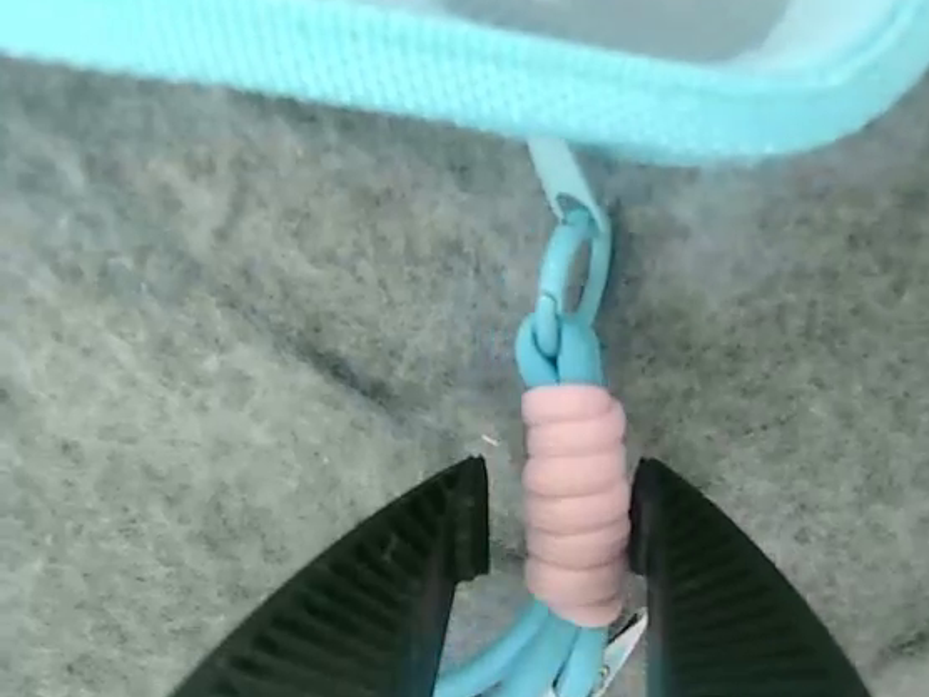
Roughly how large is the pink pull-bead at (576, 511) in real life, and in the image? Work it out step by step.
Real size ≈ 3.9 cm
Edges: (574, 385), (579, 624)
Apparent size = √((579 − 574)² + (624 − 385)²) = 239 px
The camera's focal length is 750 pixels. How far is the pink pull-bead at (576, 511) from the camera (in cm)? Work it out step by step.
Distance = focal length × real size / apparent size = 750 × 3.9 / 239 = 12.2 cm
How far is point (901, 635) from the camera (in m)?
0.150
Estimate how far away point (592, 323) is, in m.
0.124
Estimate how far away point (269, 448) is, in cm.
13.9
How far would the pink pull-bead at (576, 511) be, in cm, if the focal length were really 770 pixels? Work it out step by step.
Distance = focal length × real size / apparent size = 770 × 3.9 / 239 = 12.6 cm
